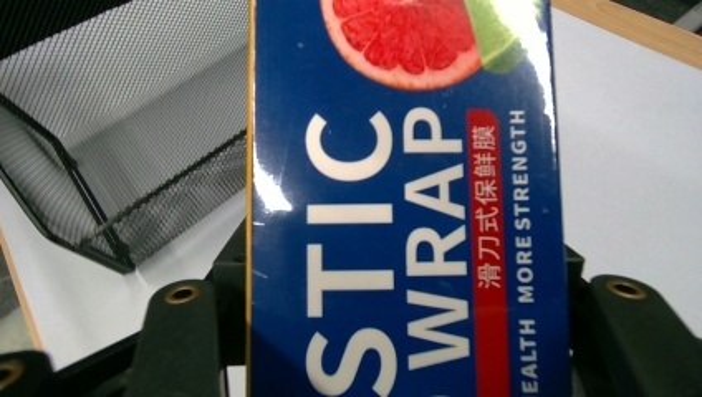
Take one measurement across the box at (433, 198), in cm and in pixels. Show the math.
Physical span ≈ 5.8 cm
Edge pixels: (249, 198), (560, 198)
Span in the image = 560 - 249 = 311 px
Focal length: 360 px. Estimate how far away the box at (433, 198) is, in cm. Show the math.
Distance = focal length × physical span / span in the image = 360 × 5.8 / 311 = 6.7 cm
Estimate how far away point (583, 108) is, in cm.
28.7
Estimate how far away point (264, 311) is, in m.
0.066
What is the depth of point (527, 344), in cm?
6.4
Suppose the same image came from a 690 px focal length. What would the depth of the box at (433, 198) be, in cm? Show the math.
Distance = focal length × physical span / span in the image = 690 × 5.8 / 311 = 12.9 cm
